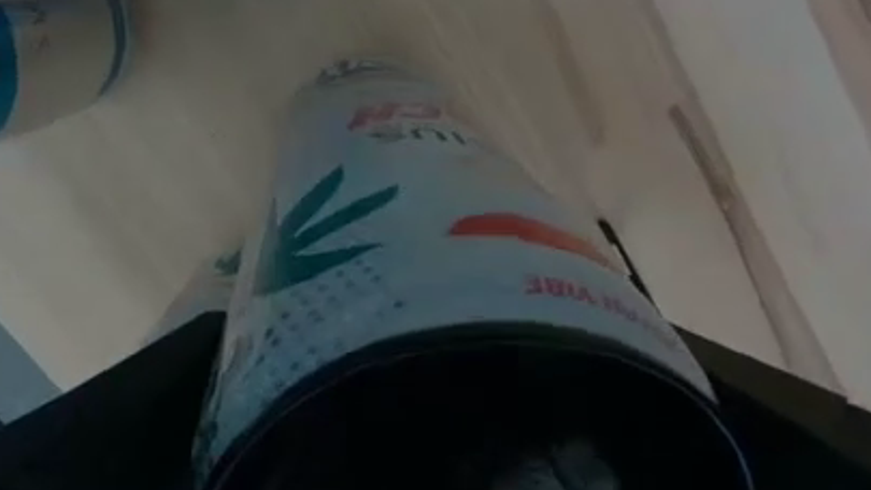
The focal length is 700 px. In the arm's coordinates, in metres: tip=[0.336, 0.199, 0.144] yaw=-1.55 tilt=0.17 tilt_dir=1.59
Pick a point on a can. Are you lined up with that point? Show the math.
Can: pixel (392, 338)
Spot straight below the gripper: (449, 351)
Error right in the image ≈ -0.003 m
Error up in the image ≈ 0.024 m
Image right, in the arm's axes = (cos(yaw), sin(yaw)) = (cos(-1.55), sin(-1.55)) = (0.021, -1.000)
Image up, in the arm's axes = (-sin(yaw), cos(yaw)) = (1.000, 0.021)
Move = error right · image right + error up · image up = -0.003 · (0.021, -1.000) + 0.024 · (1.000, 0.021) = (0.024, 0.004) m
Goal = tip + move = (0.336, 0.199) + (0.024, 0.004) = (0.360, 0.203) m
Length of the move = √(0.024² + 0.004²) = 0.024 m
Lined up (within 0.02 m)? 0.024 ≥ 0.02, so no
